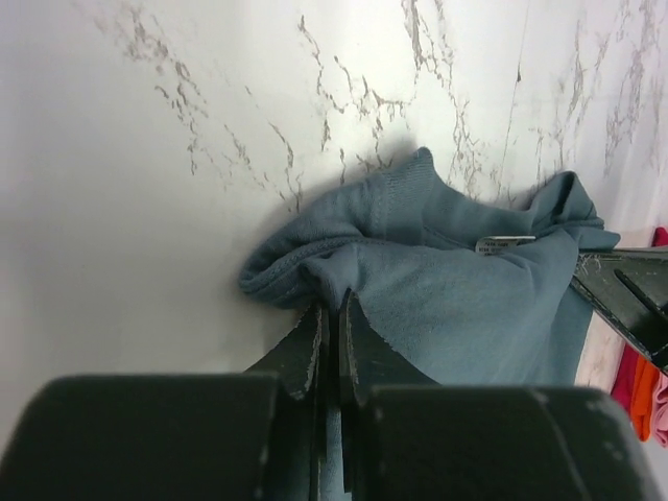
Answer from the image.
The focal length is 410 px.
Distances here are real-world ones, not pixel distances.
how far between the point at (x=447, y=291) and the point at (x=597, y=346) Answer: 33.1 cm
how far between the point at (x=479, y=70) and the point at (x=205, y=151) Answer: 13.3 cm
how far between the point at (x=310, y=319) and the point at (x=585, y=285) Answer: 21.6 cm
Guess how far the point at (x=447, y=291) is from the lens. Answer: 16.2 cm
